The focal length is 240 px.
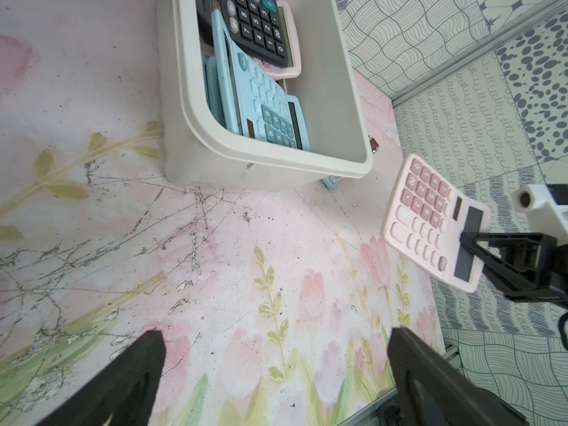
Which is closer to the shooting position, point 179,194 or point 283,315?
point 179,194

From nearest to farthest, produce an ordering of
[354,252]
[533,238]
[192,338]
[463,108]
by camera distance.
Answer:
[192,338]
[533,238]
[354,252]
[463,108]

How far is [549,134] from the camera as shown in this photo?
22.40 inches

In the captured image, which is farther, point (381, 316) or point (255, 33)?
point (381, 316)

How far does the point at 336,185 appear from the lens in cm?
45.6

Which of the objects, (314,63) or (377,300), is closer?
(314,63)

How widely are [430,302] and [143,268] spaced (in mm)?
669

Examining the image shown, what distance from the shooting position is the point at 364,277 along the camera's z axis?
46.8 cm

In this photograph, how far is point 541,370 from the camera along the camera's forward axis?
1.807 feet

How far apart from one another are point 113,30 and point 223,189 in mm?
208

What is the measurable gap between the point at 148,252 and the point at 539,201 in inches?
18.58

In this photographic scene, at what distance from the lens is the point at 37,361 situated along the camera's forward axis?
17.5cm

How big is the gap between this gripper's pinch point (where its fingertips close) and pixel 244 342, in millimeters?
213

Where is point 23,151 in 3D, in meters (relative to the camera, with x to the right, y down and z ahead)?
(-0.220, -0.048, 0.193)

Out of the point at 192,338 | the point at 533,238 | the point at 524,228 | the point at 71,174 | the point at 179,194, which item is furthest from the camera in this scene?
the point at 524,228

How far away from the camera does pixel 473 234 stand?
0.317 metres

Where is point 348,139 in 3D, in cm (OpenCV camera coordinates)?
(7.8, -8.4, 29.4)

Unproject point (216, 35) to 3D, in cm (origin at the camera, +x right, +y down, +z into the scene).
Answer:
(-5.5, -13.5, 18.9)

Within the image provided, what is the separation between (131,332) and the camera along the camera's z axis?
215 mm

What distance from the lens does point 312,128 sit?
13.20 inches

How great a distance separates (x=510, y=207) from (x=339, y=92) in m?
0.594

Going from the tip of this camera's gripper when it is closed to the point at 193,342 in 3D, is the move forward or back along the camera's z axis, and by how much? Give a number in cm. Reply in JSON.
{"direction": "forward", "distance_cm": 15.0}

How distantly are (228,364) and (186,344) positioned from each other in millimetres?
54

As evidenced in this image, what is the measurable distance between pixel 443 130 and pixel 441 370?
849mm

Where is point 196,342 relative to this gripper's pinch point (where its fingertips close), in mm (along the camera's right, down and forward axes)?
(-89, 77, 152)

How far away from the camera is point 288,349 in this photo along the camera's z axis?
31.9 cm

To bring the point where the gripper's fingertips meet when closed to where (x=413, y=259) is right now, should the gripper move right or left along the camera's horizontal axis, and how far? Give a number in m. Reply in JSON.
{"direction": "right", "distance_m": 0.155}
